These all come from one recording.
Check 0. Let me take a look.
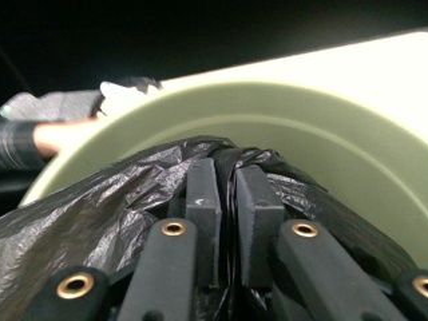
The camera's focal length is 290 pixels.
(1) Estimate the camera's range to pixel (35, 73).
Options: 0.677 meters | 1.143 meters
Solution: 1.143 meters
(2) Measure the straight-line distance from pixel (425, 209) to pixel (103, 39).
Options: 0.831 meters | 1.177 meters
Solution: 1.177 meters
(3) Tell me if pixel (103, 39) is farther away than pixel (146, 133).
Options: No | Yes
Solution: Yes
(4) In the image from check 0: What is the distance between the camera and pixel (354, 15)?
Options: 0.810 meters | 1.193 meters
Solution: 1.193 meters
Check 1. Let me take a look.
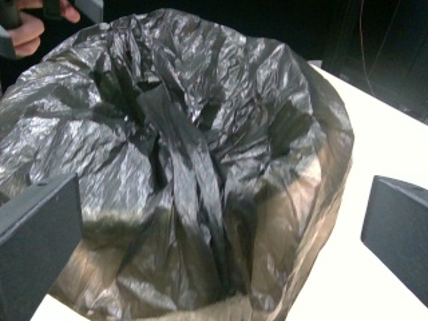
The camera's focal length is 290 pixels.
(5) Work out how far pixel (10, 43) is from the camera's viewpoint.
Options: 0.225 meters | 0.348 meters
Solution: 0.225 meters
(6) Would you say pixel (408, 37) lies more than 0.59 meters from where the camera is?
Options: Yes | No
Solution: Yes
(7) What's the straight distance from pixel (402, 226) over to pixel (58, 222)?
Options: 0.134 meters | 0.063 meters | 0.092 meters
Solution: 0.092 meters
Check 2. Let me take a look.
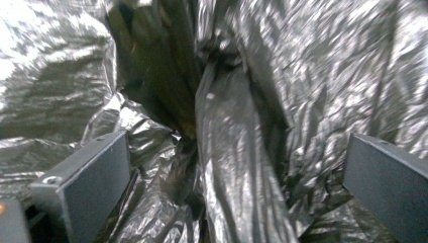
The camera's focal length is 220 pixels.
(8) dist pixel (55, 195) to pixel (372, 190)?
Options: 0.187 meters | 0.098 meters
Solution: 0.098 meters
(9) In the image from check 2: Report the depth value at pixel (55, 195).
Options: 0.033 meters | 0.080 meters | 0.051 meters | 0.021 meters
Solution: 0.051 meters
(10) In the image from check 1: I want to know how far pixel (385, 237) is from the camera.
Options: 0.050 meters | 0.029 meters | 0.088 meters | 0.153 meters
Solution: 0.088 meters
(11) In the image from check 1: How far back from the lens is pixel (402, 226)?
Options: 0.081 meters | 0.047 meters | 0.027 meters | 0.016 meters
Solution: 0.081 meters
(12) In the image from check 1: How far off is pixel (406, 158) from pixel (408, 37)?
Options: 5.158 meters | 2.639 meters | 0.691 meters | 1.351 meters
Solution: 1.351 meters
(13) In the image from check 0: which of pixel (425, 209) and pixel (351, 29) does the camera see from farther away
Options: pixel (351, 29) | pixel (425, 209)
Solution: pixel (351, 29)
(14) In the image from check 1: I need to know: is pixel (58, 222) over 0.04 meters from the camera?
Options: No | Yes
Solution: Yes
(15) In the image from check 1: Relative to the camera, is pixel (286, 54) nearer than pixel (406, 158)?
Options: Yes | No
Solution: Yes
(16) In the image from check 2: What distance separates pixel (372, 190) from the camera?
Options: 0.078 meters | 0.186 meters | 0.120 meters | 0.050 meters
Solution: 0.078 meters
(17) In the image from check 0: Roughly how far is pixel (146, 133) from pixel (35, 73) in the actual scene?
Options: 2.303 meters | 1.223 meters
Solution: 1.223 meters
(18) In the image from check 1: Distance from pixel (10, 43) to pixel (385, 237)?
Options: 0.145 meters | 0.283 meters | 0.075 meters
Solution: 0.283 meters
